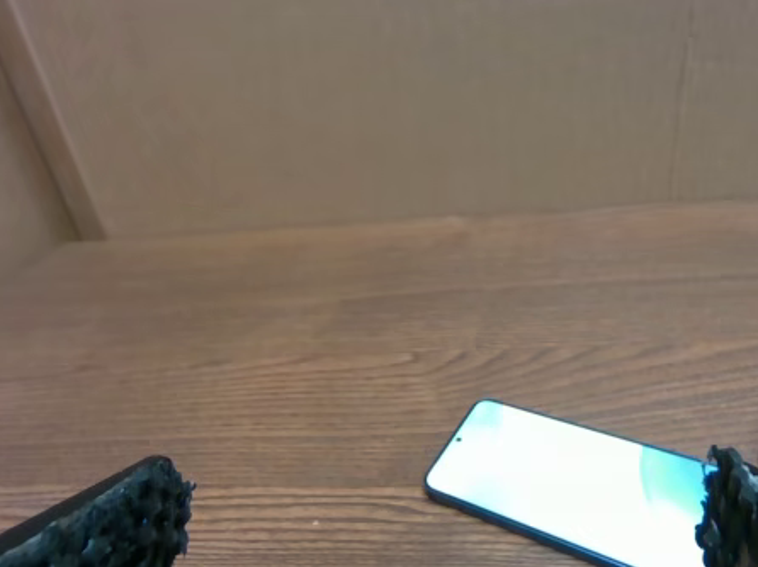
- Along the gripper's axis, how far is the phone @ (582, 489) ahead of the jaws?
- 5.4 in.
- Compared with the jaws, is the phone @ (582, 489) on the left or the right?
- Right.
